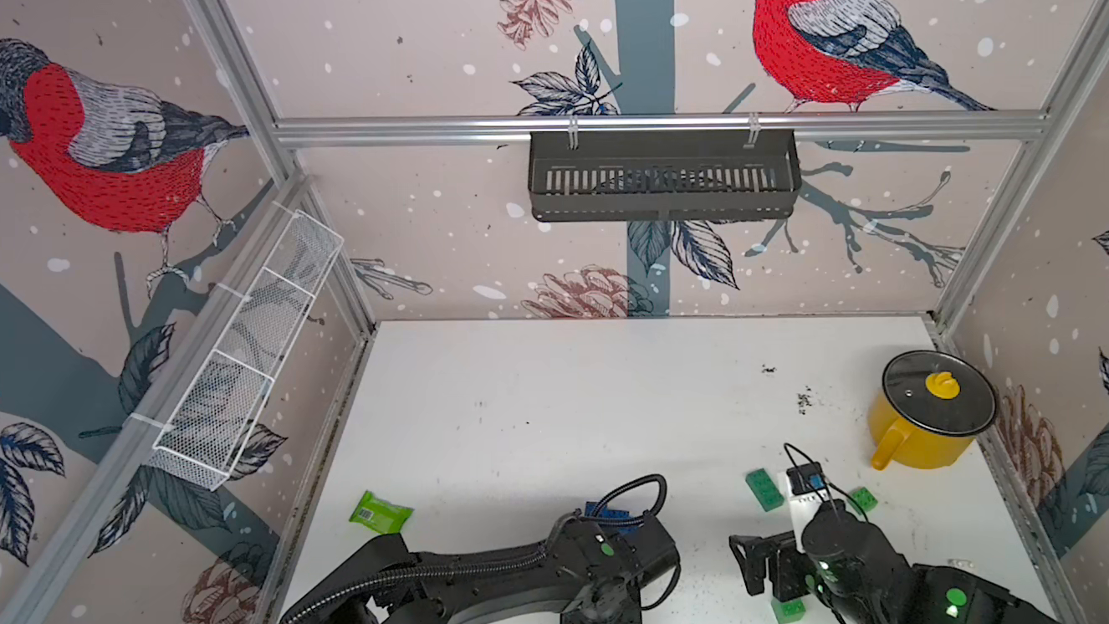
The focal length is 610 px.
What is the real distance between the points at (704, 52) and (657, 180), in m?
0.224
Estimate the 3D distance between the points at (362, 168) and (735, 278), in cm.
70.5
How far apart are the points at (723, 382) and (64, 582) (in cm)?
93.8
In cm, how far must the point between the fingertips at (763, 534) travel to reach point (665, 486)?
13.9
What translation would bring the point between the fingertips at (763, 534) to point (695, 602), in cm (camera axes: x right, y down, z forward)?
-7.2, 12.6, 10.8
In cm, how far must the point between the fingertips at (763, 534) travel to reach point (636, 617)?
18.9
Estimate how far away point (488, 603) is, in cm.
49.7
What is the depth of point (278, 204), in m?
0.909
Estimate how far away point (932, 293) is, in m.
1.221
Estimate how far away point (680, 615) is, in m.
0.863
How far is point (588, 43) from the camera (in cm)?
88.0
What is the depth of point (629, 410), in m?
1.089
